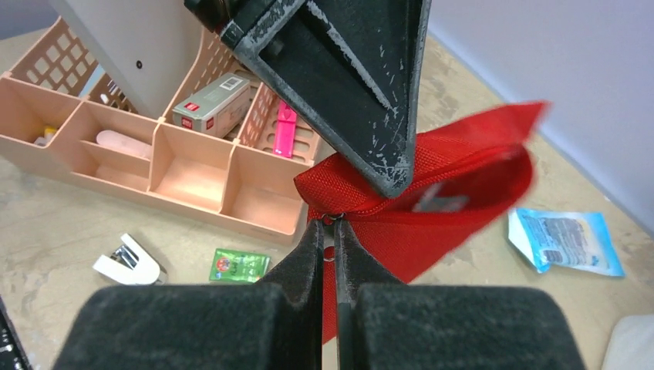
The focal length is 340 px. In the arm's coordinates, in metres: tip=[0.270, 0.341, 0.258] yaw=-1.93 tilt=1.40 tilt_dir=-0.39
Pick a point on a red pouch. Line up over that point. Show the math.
Red pouch: pixel (473, 159)
Spot straight below the gripper: (296, 313)
Offset right in the picture ≈ 0.055 m
Offset up in the picture ≈ 0.019 m
Picture right, in the arm's axes = (cos(yaw), sin(yaw)) = (cos(-1.93), sin(-1.93)) = (-0.352, -0.936)
Picture up, in the arm's axes = (-sin(yaw), cos(yaw)) = (0.936, -0.352)
Move = offset right × picture right + offset up × picture up = 0.055 × (-0.352, -0.936) + 0.019 × (0.936, -0.352) = (-0.002, -0.058) m
Target = tip + move = (0.270, 0.341) + (-0.002, -0.058) = (0.268, 0.283) m
Length of the move = √((-0.002)² + (-0.058)²) = 0.058 m
Already lined up (within 0.02 m)? 0.058 ≥ 0.02, so no
